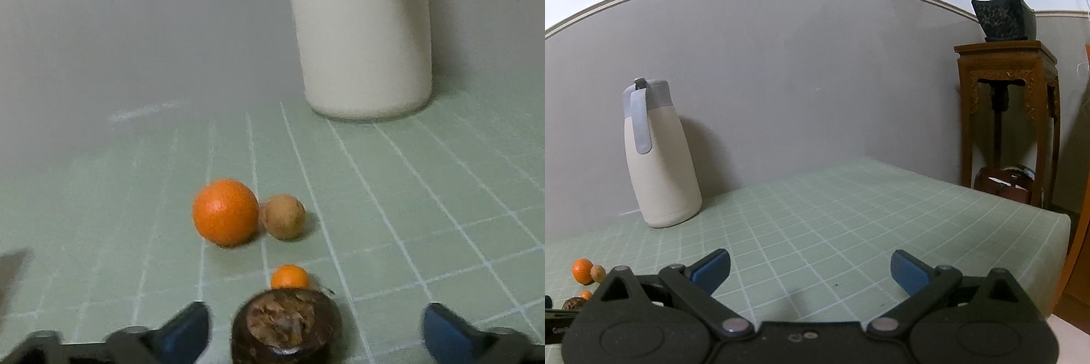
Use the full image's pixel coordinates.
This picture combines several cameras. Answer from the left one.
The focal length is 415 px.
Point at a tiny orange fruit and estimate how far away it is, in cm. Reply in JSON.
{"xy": [291, 277], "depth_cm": 19.3}
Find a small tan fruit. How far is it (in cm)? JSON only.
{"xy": [283, 217], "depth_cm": 23.1}
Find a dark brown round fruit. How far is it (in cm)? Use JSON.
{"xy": [287, 347], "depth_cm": 14.6}
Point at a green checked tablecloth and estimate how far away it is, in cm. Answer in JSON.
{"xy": [511, 226], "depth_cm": 22.8}
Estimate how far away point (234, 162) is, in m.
0.344
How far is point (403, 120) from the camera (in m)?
0.374
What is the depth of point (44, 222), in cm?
30.3
